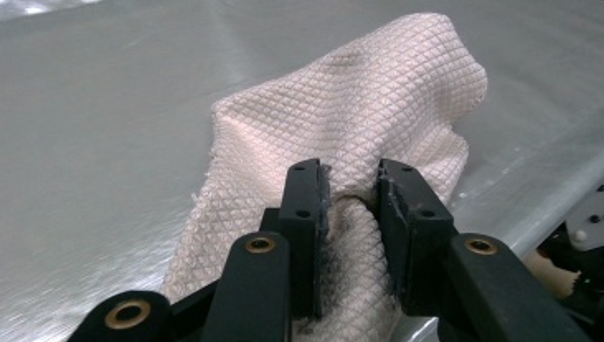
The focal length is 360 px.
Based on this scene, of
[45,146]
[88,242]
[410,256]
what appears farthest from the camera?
[45,146]

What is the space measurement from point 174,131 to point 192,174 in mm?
40

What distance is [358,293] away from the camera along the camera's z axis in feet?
0.286

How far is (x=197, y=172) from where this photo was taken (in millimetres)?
197

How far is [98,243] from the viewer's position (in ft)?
0.549

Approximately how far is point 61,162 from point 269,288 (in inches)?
7.56

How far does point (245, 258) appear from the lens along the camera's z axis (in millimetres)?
68

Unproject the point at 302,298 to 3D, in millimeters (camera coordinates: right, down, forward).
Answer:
(0, 29, 81)

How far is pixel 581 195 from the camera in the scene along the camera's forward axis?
18.6cm

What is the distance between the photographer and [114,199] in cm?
18.5

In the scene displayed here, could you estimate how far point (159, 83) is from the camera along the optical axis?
25.6 centimetres

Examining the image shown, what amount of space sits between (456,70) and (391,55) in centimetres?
2.9

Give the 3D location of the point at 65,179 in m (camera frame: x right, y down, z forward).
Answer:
(-0.125, 0.004, 0.195)

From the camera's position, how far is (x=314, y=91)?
0.153 meters

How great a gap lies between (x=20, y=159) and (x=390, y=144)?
205 mm

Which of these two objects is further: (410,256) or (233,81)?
(233,81)

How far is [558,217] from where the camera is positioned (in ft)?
0.585

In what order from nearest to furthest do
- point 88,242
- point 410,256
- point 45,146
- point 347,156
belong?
point 410,256
point 347,156
point 88,242
point 45,146

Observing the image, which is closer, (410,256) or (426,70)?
(410,256)

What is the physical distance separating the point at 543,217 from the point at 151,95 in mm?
247

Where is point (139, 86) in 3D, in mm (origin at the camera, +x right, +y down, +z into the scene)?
(-112, -58, 253)

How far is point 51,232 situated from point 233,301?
15.6 centimetres

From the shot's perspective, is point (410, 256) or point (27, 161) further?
point (27, 161)
